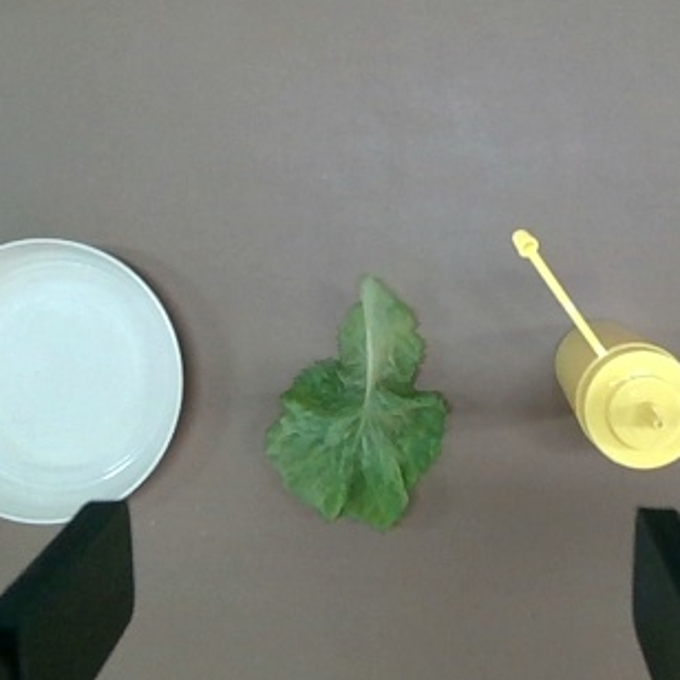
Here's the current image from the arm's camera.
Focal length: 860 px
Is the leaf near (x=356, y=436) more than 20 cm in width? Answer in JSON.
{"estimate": false}

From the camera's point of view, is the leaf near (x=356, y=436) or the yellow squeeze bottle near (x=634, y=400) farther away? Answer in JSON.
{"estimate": "leaf"}

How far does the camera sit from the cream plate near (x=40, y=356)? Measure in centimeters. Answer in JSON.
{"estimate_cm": 61.0}

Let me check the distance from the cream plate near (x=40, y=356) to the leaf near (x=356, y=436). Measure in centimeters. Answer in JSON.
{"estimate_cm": 23.6}

